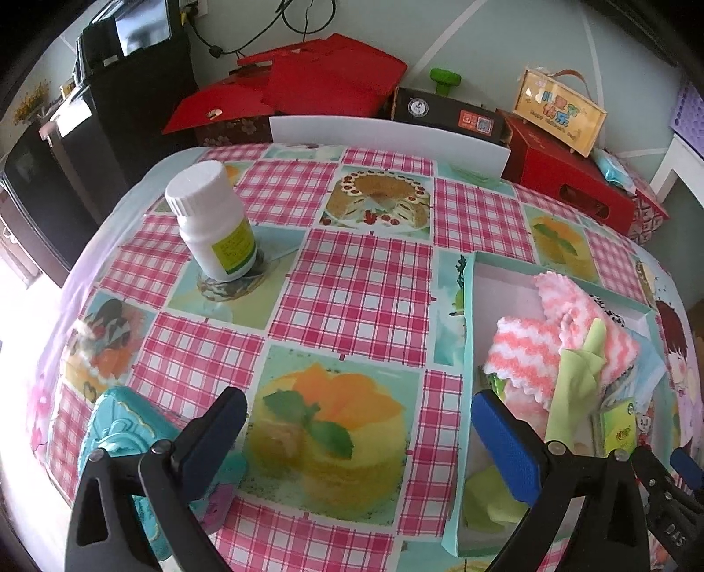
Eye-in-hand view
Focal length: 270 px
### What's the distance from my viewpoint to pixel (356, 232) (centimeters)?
25.9 centimeters.

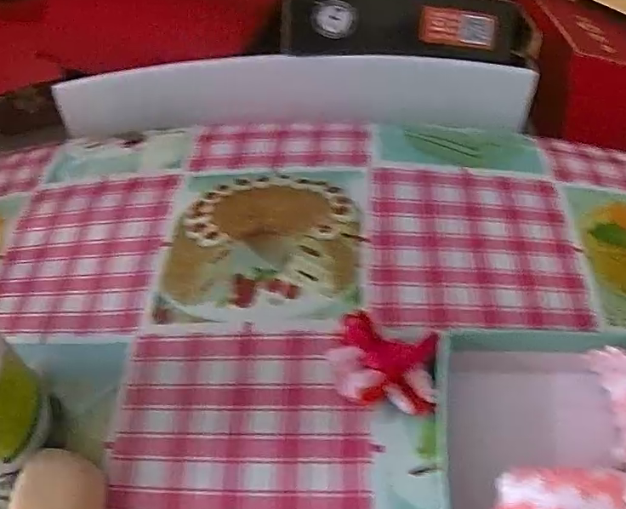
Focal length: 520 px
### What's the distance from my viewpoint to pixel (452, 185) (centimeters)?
32.3 centimeters.

